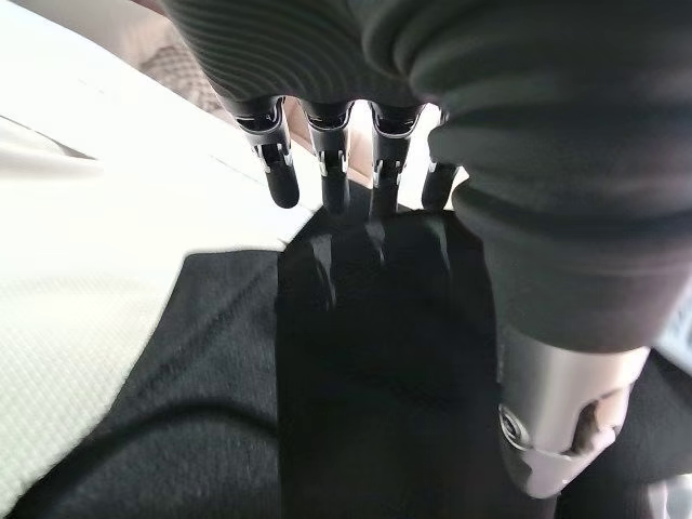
Range to the surface at (617, 30)? (Unit: mm) Tell me briefly.
Answer: Looks like 40 millimeters.
Camera-wise, the surface at (395, 201) or the surface at (52, 492), which is closer? Tell me briefly.
Answer: Should be the surface at (52, 492).
Compare the depth of the surface at (498, 262) and the surface at (455, 238); which is closer to the camera? Tell me briefly.
Answer: The surface at (498, 262) is closer to the camera.
